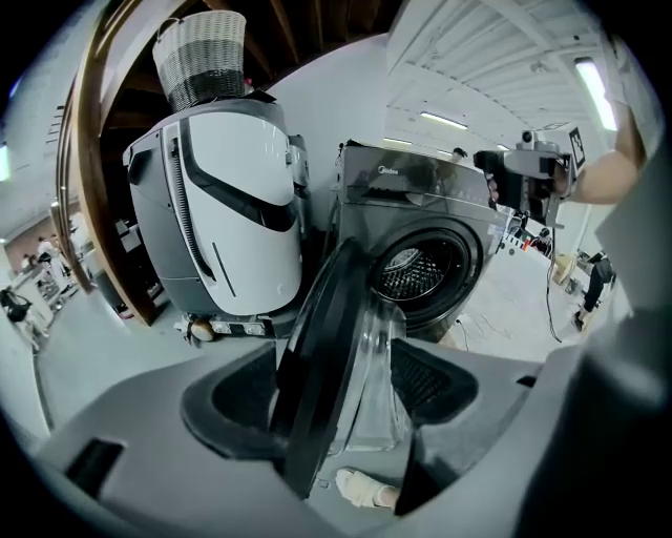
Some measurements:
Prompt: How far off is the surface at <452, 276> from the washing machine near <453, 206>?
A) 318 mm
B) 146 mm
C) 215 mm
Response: A) 318 mm

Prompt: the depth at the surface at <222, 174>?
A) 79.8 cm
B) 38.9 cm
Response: B) 38.9 cm

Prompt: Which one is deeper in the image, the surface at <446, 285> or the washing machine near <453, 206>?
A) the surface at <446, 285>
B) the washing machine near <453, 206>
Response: A) the surface at <446, 285>

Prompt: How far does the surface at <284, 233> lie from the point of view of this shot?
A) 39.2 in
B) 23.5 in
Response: B) 23.5 in

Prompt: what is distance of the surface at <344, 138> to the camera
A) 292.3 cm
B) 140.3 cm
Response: B) 140.3 cm

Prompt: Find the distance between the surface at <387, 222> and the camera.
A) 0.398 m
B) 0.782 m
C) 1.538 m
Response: A) 0.398 m

